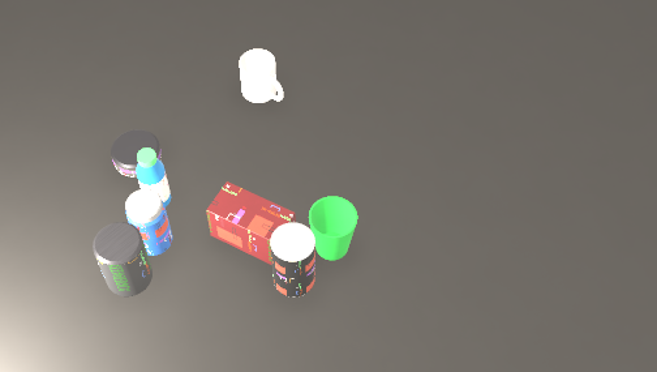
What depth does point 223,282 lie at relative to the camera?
1.321 m

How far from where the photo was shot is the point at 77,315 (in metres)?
1.284

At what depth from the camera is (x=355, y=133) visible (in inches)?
58.70

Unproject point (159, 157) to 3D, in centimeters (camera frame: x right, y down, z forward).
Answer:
(-29.3, -4.9, 143.4)

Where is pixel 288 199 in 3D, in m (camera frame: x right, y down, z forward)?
(-0.067, 0.022, 1.411)

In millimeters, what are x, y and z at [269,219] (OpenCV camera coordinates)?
(-92, 53, 1295)

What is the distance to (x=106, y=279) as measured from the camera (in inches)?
50.28

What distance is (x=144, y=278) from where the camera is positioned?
128.4 centimetres

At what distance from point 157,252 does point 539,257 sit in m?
0.610

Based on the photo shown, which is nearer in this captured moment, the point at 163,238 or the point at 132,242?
the point at 132,242

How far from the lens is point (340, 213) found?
1.330m

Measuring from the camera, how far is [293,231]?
1.233 m

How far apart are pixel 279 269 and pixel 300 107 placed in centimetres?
38.7

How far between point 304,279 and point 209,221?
186 millimetres

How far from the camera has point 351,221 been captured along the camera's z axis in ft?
4.321

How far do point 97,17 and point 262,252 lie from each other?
0.661 metres

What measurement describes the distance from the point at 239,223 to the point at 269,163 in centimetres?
19.1

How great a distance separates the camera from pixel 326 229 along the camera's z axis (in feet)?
4.469

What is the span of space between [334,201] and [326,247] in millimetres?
72
